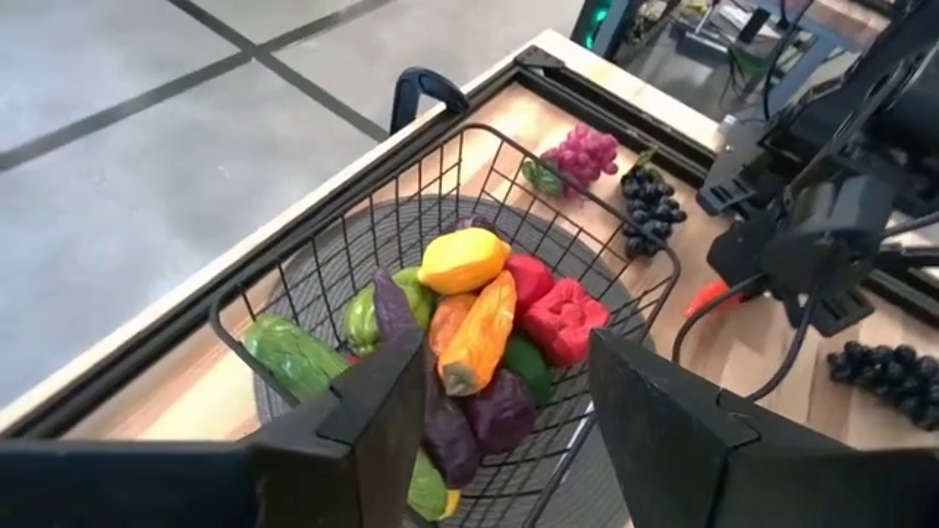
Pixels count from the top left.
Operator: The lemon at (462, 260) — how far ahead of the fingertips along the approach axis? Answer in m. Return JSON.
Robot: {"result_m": 0.266}
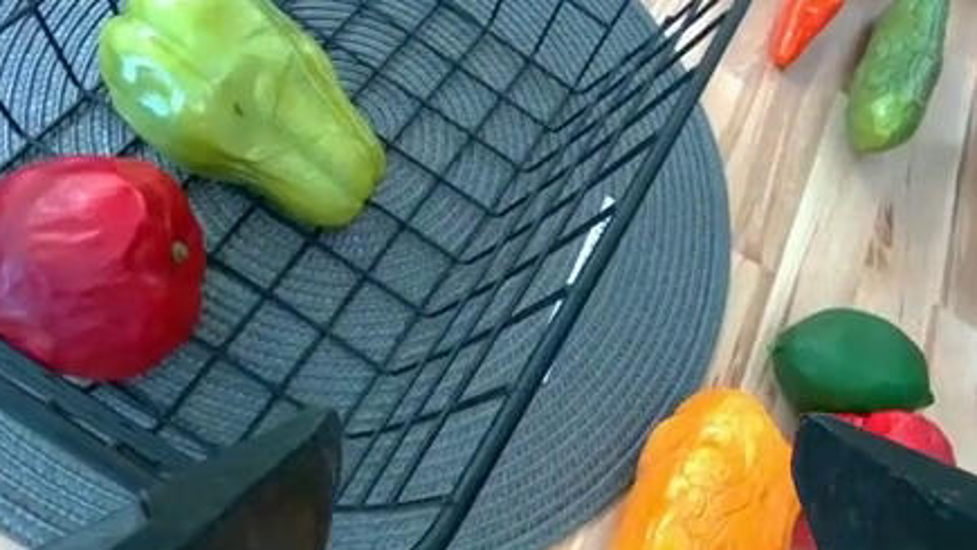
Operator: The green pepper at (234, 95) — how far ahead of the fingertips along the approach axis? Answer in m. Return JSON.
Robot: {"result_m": 0.152}
